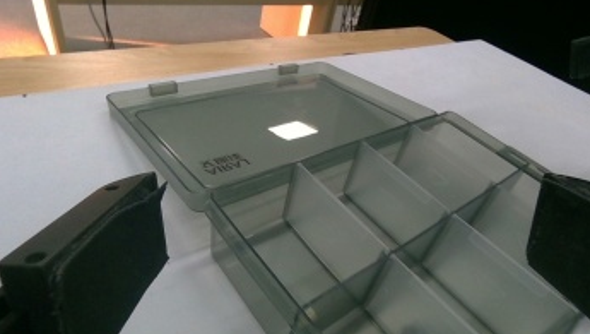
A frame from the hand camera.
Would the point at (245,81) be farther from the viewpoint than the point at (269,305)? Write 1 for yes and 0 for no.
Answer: 1
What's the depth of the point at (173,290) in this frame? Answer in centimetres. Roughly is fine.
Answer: 17
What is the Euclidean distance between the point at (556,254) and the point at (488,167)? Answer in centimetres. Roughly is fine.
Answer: 20
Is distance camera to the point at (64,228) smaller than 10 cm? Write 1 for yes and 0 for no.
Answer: 1
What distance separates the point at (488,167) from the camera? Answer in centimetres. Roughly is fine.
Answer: 25
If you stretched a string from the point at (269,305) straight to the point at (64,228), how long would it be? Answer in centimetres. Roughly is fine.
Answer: 10
